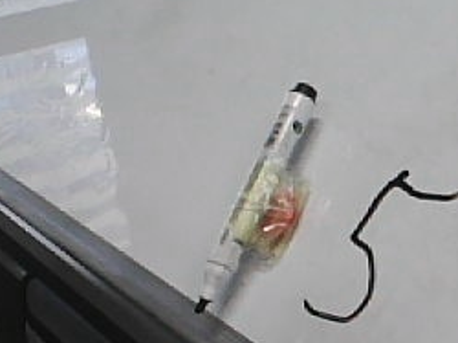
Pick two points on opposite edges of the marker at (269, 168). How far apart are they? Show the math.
True size ~ 13.3 cm
Edge pixels: (200, 313), (309, 87)
Size in the image = sqrt((309 - 200)**2 + (313 - 87)**2) = 251 px
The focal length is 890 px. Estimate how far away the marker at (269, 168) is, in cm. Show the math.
Depth = focal length * true size / size in the image = 890 * 13.3 / 251 = 47.2 cm
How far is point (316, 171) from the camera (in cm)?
47.4
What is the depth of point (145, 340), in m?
0.505
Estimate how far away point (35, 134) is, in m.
0.690
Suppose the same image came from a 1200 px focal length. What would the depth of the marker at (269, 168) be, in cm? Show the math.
Depth = focal length * true size / size in the image = 1200 * 13.3 / 251 = 63.6 cm
